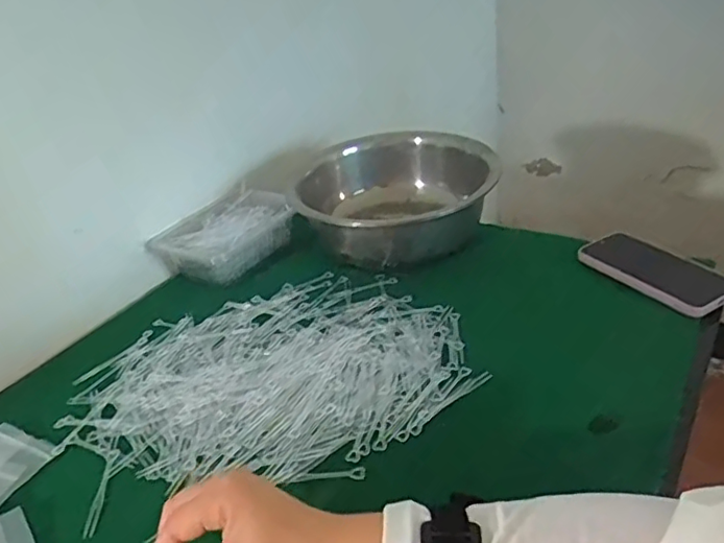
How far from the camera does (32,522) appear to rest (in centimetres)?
48.4

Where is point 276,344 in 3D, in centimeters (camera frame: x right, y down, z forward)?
(-8.9, 7.6, 63.9)

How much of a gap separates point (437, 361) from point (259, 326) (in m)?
0.206

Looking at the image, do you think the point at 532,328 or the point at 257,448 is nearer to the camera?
the point at 257,448

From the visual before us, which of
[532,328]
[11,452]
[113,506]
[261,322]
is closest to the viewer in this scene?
[113,506]

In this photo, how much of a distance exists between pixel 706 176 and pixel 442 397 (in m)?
1.094

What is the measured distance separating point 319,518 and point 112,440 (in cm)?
26.4

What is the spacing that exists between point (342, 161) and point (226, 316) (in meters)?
0.266

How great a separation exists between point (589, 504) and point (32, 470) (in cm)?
45.5

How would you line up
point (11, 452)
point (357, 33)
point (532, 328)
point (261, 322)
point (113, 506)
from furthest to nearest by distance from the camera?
point (357, 33) → point (532, 328) → point (261, 322) → point (11, 452) → point (113, 506)

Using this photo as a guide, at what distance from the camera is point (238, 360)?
617mm

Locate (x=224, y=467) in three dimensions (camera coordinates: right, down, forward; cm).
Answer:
(-11.4, 16.3, 50.9)

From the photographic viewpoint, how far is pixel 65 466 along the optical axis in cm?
53.4

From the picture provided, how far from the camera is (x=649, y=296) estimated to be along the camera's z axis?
2.083ft

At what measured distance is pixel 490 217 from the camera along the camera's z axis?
1.920m

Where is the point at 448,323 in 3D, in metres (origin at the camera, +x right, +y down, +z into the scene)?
(0.089, 0.054, 0.635)

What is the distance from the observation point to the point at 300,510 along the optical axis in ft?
1.253

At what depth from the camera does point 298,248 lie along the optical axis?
0.818 m

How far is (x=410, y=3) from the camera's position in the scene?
58.03 inches

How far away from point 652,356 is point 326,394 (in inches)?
14.64

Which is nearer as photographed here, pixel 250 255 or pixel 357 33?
pixel 250 255

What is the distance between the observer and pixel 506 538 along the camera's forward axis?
0.353 m

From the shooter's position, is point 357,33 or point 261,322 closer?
point 261,322
